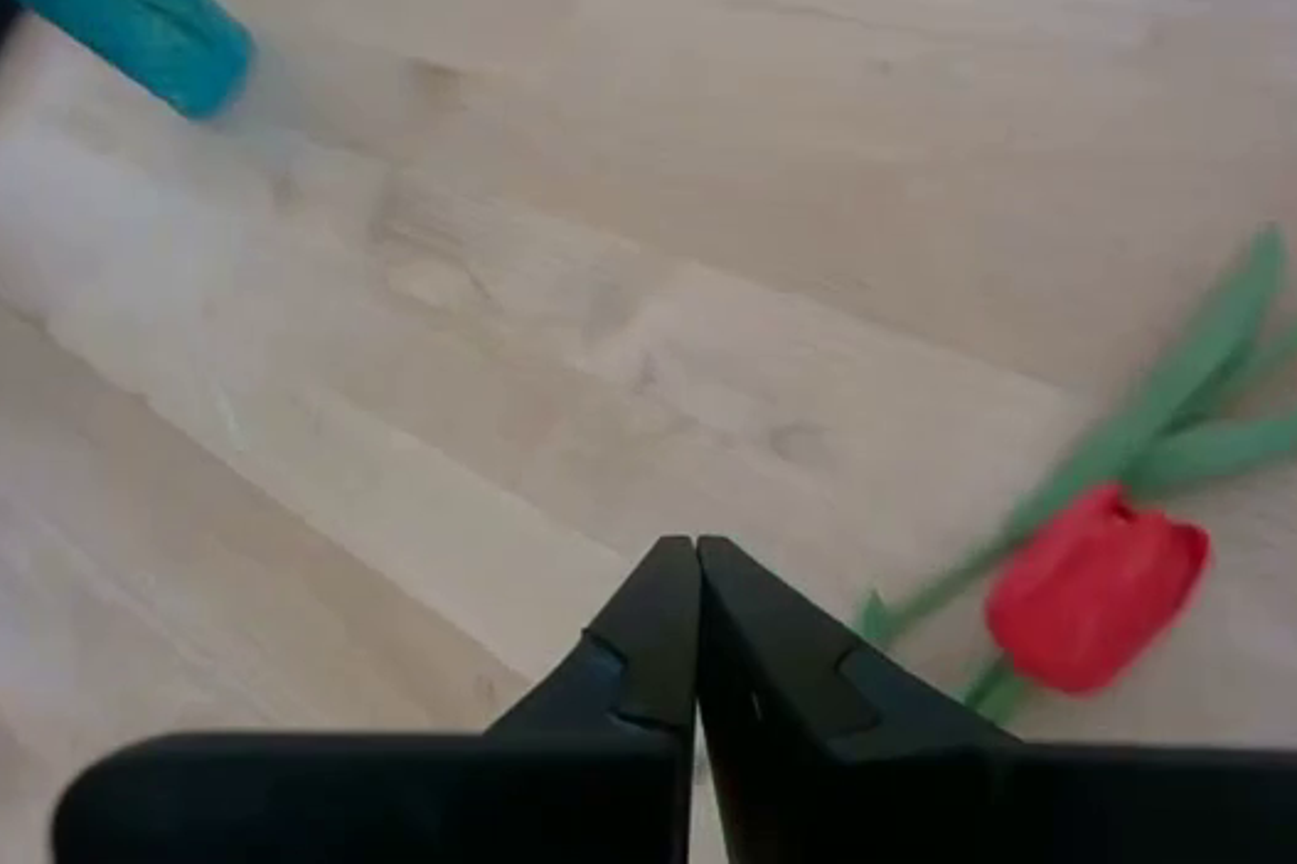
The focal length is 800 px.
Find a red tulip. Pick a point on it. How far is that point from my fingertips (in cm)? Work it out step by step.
Where the fingertips would meet: pixel (698, 560), depth ~ 10.9 cm
Red tulip: pixel (1093, 589), depth ~ 16.6 cm
Ahead = object depth - fingertip depth = 16.6 - 10.9 = 5.7 cm
Right of the fingertips ~ 8.9 cm
Down from the fingertips ~ 1.6 cm
Straight-line distance = sqrt(ahead**2 + right**2 + down**2) = sqrt(5.7**2 + 8.9**2 + 1.6**2) = 10.7 cm
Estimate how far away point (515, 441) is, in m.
0.271
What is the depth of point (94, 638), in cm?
32.5
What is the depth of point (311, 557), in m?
0.292
